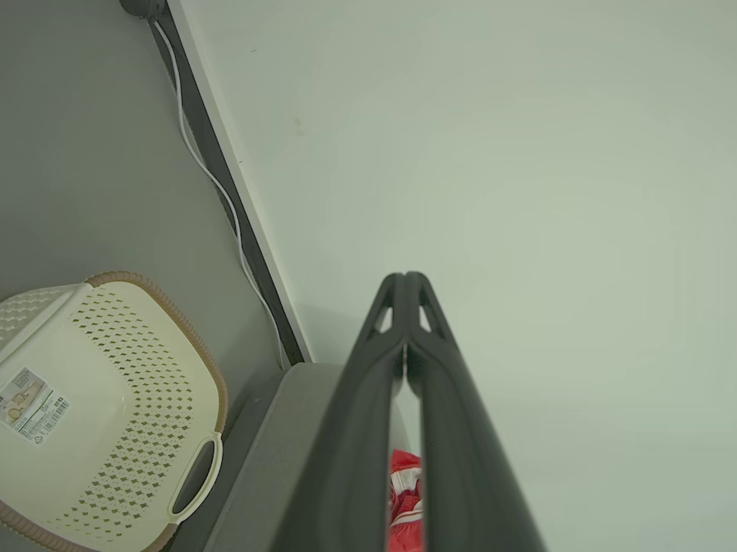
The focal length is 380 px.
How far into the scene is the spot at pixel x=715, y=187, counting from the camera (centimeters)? 50.4 cm.
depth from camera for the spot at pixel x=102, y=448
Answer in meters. 0.485 m.
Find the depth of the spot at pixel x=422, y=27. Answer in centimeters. 47.9 cm.
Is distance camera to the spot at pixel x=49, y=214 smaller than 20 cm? No.
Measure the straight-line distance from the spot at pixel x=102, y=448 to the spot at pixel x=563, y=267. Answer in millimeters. 738 mm.
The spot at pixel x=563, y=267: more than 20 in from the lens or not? Yes.
